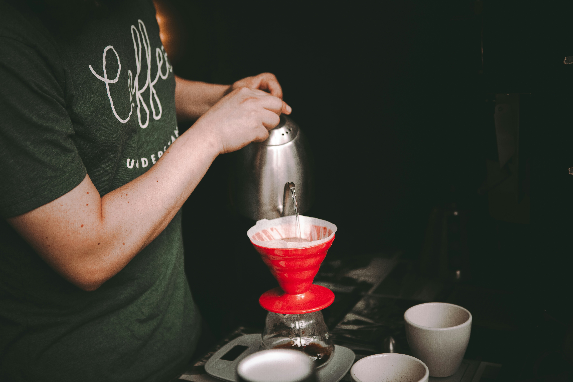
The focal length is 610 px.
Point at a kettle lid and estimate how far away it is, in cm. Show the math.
Location: (282, 132)
Edge pixels: (265, 145), (294, 122)
Span in pixels = √((294 − 265)² + (145 − 122)²) = 37 px
Physical span ≈ 5.5 cm
Depth = focal length × physical span ÷ span in pixels = 610 × 5.5 ÷ 37 = 90.7 cm
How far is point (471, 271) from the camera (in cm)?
96.3
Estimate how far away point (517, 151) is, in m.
0.870
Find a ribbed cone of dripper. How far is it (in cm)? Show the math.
Location: (294, 263)
Edge pixels: (288, 216), (299, 313)
Span in pixels = √((299 − 288)² + (313 − 216)²) = 98 px
Physical span ≈ 12.2 cm
Depth = focal length × physical span ÷ span in pixels = 610 × 12.2 ÷ 98 = 75.9 cm
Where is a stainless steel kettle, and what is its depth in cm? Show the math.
Location: (274, 174)
Edge pixels: (254, 219), (297, 125)
Span in pixels = √((297 − 254)² + (219 − 125)²) = 103 px
Physical span ≈ 15.3 cm
Depth = focal length × physical span ÷ span in pixels = 610 × 15.3 ÷ 103 = 90.6 cm
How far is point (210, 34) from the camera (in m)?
1.226
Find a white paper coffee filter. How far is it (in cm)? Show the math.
Location: (288, 229)
Edge pixels: (247, 233), (336, 228)
Span in pixels = √((336 − 247)² + (233 − 228)²) = 89 px
Physical span ≈ 11.7 cm
Depth = focal length × physical span ÷ span in pixels = 610 × 11.7 ÷ 89 = 80.2 cm
